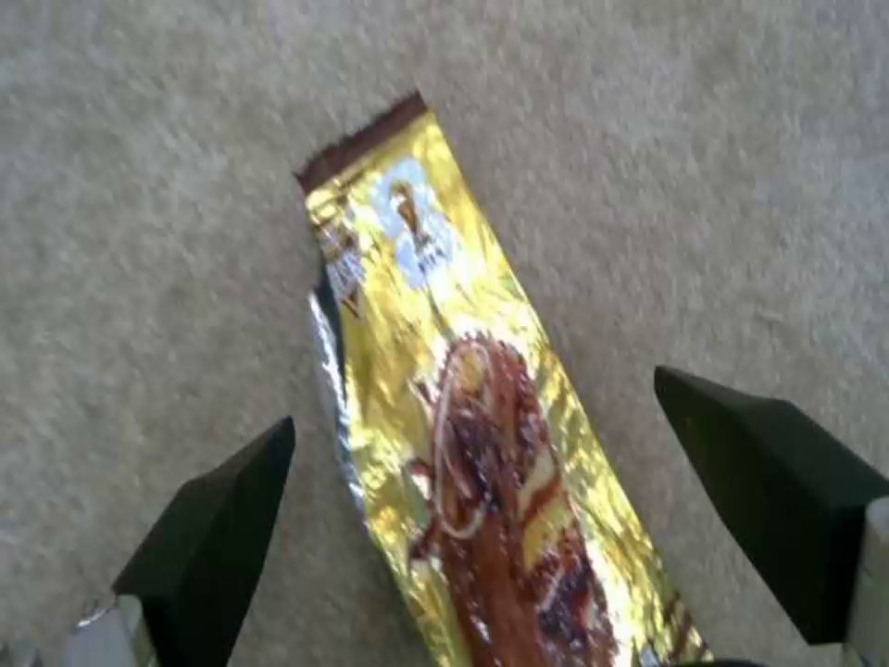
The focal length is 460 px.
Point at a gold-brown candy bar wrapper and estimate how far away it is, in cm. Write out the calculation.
Pixel: (501, 520)
Edges: (350, 484), (565, 374)
Apparent span = sqrt((565 - 350)^2 + (484 - 374)^2) = 242 px
Physical span: about 6.4 cm
Distance from the camera = focal length * physical span / apparent span = 460 * 6.4 / 242 = 12.2 cm
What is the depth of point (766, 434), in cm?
9.0
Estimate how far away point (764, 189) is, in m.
0.176
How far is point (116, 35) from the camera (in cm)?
15.1
